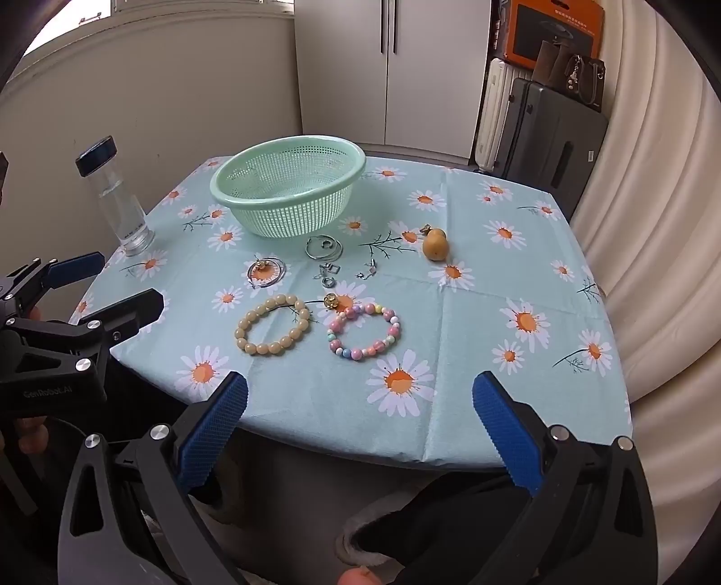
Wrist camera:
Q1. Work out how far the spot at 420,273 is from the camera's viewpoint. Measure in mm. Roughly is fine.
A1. about 307 mm

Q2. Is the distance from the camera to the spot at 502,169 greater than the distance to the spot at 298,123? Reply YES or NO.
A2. NO

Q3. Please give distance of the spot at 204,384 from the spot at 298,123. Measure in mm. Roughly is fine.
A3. about 1660 mm

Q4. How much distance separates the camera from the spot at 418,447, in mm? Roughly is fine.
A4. about 194 mm

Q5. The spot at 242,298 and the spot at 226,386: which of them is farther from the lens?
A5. the spot at 242,298

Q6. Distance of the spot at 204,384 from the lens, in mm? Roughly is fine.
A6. about 225 mm

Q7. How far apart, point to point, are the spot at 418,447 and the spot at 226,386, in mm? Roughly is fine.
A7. about 164 mm

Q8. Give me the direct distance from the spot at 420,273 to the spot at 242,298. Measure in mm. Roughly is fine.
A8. about 201 mm

